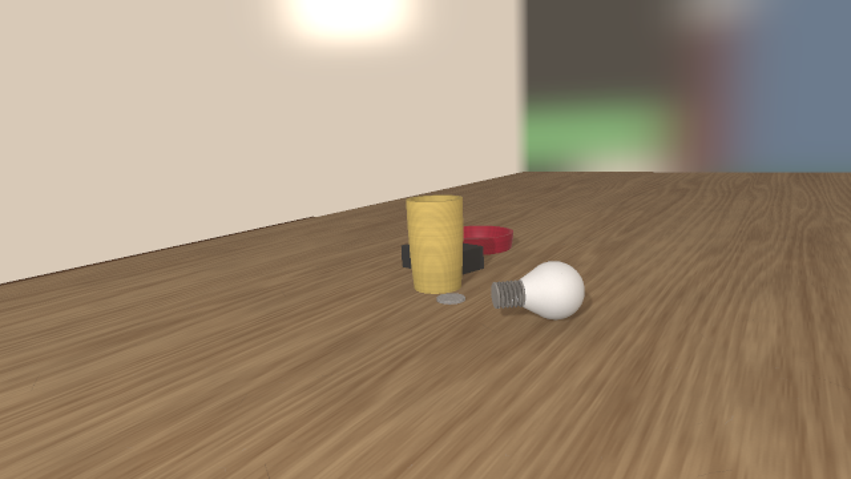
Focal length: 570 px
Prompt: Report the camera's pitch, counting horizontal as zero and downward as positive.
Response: approximately 11 degrees

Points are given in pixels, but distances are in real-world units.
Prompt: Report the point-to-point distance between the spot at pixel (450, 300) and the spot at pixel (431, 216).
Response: approximately 6.1 centimetres

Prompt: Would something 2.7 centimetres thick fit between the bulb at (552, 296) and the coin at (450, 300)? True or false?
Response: true

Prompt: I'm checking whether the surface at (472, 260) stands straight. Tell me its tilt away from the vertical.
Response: approximately 0 degrees

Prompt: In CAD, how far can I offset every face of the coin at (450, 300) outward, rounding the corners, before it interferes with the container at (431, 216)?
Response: approximately 0.8 centimetres

